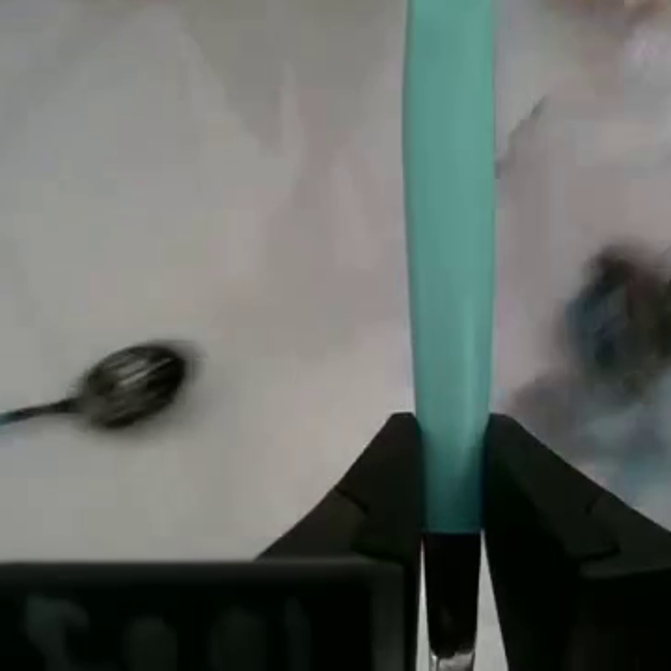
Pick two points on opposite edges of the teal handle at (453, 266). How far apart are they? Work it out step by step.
Physical size: about 1.3 cm
Edges: (410, 266), (493, 266)
Size in pixels = 493 - 410 = 83 px
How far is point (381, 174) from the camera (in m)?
0.35
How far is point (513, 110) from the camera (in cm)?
40.2
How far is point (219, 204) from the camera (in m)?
0.32
